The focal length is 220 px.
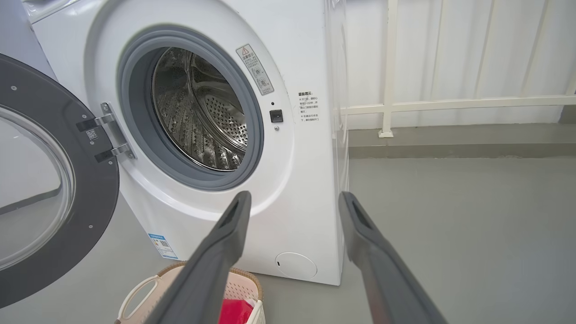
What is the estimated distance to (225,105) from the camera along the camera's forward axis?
0.736m

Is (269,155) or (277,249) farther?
(277,249)

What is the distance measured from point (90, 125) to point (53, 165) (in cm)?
10.3

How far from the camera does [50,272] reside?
408 mm

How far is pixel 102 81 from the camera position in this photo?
445 mm

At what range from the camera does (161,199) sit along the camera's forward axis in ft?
1.831

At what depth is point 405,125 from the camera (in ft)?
3.832

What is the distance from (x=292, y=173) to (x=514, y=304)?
0.552 metres

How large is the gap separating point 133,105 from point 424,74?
1.127 meters

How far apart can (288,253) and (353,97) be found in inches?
34.50

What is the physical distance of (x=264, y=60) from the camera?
342mm

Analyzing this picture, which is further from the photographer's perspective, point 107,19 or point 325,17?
point 107,19

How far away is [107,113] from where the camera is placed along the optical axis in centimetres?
47.9

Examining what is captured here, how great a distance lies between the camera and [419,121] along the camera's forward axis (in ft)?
3.742

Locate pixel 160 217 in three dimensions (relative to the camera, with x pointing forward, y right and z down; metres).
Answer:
(0.596, -0.353, 0.153)

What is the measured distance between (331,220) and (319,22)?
340mm

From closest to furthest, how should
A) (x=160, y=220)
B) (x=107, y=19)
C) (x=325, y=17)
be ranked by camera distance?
(x=325, y=17), (x=107, y=19), (x=160, y=220)

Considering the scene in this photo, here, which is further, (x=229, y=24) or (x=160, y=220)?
(x=160, y=220)

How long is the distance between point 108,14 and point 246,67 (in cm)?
26.9

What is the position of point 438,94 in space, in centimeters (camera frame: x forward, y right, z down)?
(101.6, 69.8, -31.5)

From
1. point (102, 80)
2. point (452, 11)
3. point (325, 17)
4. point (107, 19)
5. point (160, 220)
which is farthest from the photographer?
point (452, 11)

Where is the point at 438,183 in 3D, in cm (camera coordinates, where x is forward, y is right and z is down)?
(85.2, 58.3, 8.2)

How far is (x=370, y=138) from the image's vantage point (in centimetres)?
112.3
